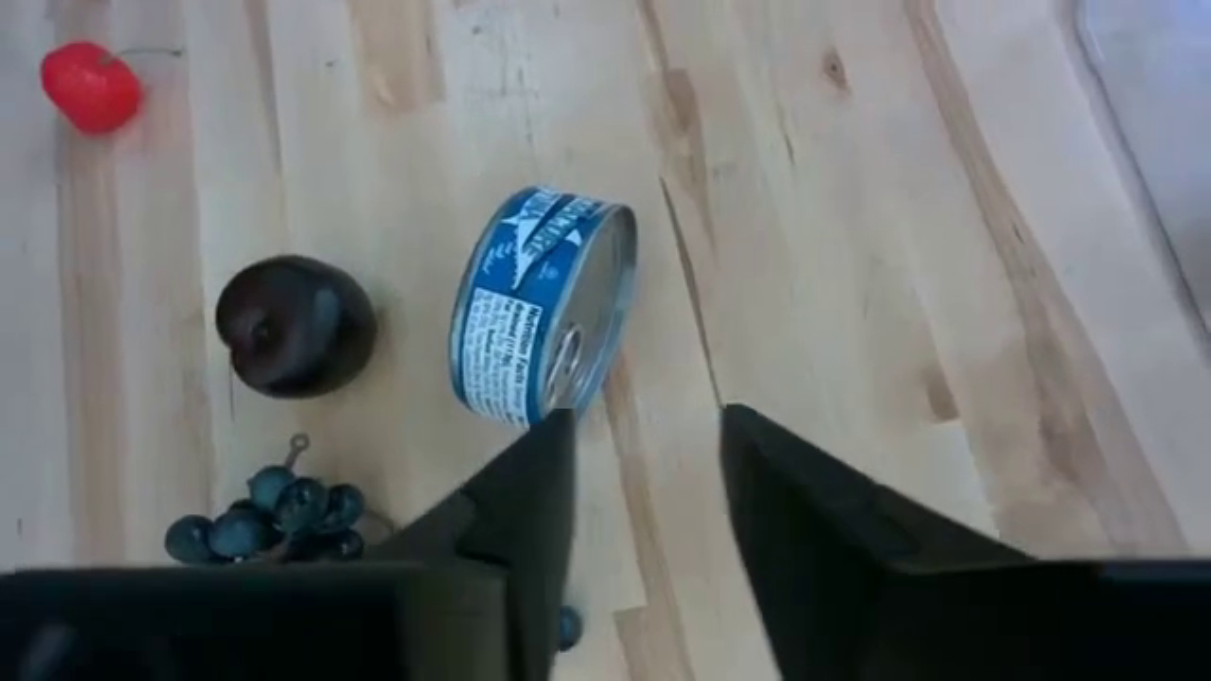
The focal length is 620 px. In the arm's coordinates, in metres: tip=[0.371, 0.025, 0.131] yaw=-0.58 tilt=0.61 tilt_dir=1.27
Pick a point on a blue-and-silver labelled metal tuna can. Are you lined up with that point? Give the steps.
Blue-and-silver labelled metal tuna can: at (549, 280)
Going straight down, the gripper lands at: (698, 459)
Error right in the picture ~ -0.037 m
Error up in the picture ~ 0.049 m
Picture right, in the arm's axes = (cos(yaw), sin(yaw)) = (cos(-0.58), sin(-0.58)) = (0.836, -0.548)
Picture up, in the arm's axes = (-sin(yaw), cos(yaw)) = (0.548, 0.836)
Move = error right * picture right + error up * picture up = -0.037 * (0.836, -0.548) + 0.049 * (0.548, 0.836) = (-0.004, 0.061) m
Goal = tip + move = (0.371, 0.025) + (-0.004, 0.061) = (0.367, 0.086) m
Distance to move = sqrt((-0.004)**2 + 0.061**2) = 0.061 m
Lined up (within 0.02 m)? 0.061 >= 0.02, so no
